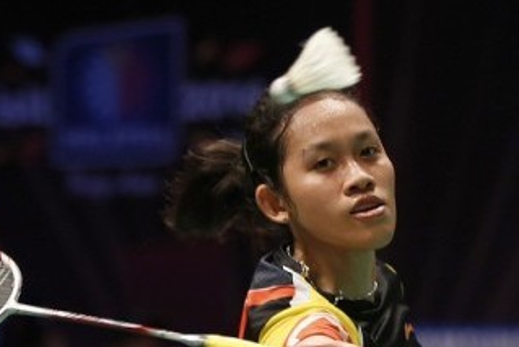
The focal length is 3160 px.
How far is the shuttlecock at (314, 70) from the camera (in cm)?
489.5
